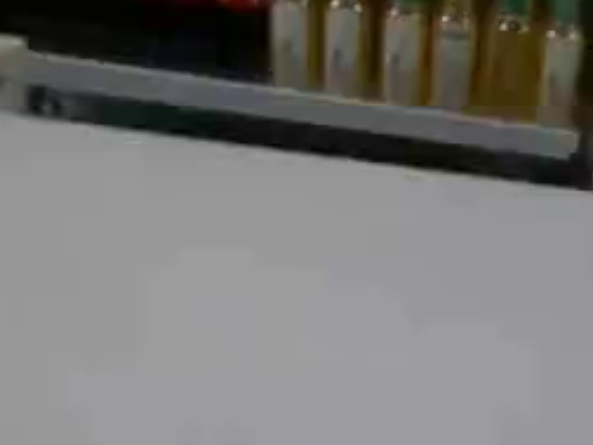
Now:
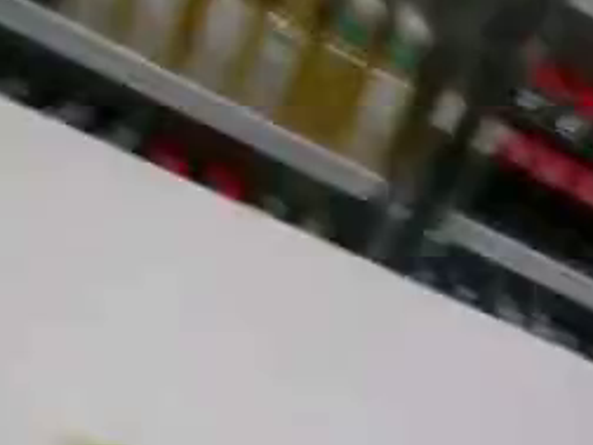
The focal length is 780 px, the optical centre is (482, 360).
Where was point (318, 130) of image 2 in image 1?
[504, 107]
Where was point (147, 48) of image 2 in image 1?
[342, 88]
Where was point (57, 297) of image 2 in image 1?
[360, 284]
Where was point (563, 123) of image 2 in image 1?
out of view
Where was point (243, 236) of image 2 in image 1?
[482, 204]
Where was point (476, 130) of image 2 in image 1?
out of view
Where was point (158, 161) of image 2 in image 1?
hidden
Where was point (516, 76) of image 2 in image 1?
out of view
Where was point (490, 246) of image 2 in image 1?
out of view
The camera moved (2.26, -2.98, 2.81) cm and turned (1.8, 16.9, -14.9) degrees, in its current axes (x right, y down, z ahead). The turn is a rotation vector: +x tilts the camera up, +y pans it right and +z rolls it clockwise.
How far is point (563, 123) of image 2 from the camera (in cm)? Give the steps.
Match in image 1: out of view, so can't triangulate
Estimated depth ≈ 111.0 cm
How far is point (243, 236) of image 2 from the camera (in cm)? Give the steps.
Match in image 1: (482, 204)
Lens distortion: small
Without the rotation = (482, 204) rotated by (-1.8, -16.9, 14.9) degrees = (288, 199)
Disparity in x = 288 − 243 = 45 px
Pixels from centre = 288 − 482 = -194 px
Depth = (focal length × move right − pixels from centre × move ahead) ÷ disparity = (780 × 2.26 − (-194) × 2.81) ÷ 45 = (1762.8 − (-545.14)) ÷ 45 = 2307.94 ÷ 45 = 51.3 cm
